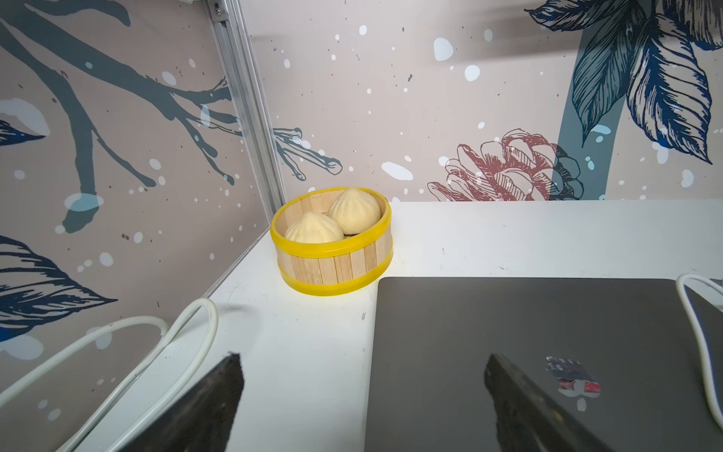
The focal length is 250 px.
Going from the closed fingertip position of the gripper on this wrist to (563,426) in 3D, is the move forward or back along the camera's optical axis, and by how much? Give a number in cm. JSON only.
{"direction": "back", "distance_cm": 3.3}

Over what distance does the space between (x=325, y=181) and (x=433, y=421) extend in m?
0.420

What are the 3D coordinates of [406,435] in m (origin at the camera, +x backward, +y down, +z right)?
(-0.170, 0.135, 0.032)

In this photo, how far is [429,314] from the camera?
25.1 cm

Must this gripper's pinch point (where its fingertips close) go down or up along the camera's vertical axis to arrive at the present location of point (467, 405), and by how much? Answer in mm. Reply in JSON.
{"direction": "down", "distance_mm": 73}

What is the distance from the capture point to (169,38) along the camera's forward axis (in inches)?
13.56

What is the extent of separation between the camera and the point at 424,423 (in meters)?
0.175

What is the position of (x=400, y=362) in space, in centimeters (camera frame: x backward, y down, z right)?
(-21.3, 11.1, 3.4)

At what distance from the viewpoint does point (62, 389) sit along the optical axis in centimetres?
22.8

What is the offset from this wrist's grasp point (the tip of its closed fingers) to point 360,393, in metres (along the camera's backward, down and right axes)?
(-0.110, 0.080, 0.001)

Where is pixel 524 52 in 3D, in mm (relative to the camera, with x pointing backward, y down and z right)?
(-387, -243, 253)

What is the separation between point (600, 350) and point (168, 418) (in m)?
0.285

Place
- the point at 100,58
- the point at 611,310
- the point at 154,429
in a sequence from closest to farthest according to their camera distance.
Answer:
the point at 154,429 → the point at 611,310 → the point at 100,58

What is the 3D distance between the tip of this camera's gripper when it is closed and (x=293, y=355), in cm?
17.3

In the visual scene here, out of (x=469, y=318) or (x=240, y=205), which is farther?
(x=240, y=205)

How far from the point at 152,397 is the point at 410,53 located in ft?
1.687

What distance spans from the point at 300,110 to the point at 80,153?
1.000ft

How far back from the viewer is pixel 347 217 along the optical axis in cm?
33.3

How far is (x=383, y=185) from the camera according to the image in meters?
0.504

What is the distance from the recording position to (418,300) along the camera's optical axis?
268 millimetres

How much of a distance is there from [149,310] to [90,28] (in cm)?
29.6

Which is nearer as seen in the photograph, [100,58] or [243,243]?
[100,58]

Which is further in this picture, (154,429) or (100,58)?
(100,58)

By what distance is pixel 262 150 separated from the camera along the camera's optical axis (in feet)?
1.614

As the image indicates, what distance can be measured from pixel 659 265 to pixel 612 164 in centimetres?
21.9

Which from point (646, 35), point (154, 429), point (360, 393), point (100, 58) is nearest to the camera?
point (154, 429)

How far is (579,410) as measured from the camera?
17.1 centimetres
